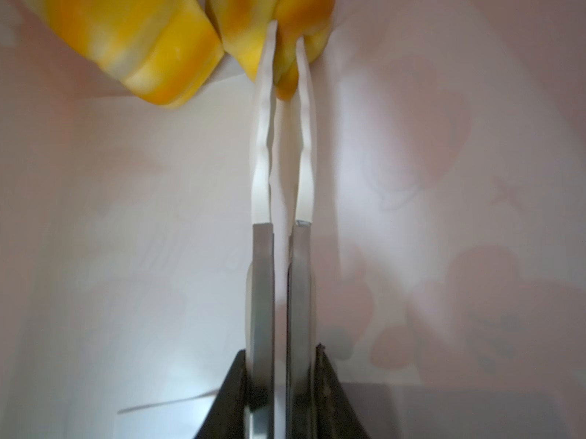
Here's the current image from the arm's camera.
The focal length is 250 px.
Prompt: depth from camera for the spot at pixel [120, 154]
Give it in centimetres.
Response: roughly 14.2 centimetres

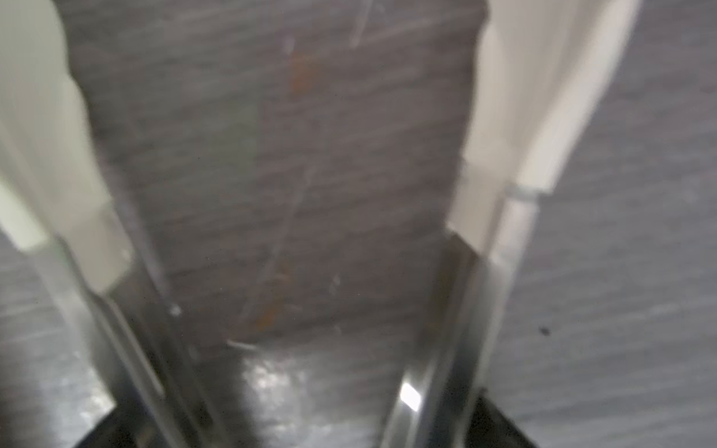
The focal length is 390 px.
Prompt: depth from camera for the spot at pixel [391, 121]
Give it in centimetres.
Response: roughly 8.3 centimetres

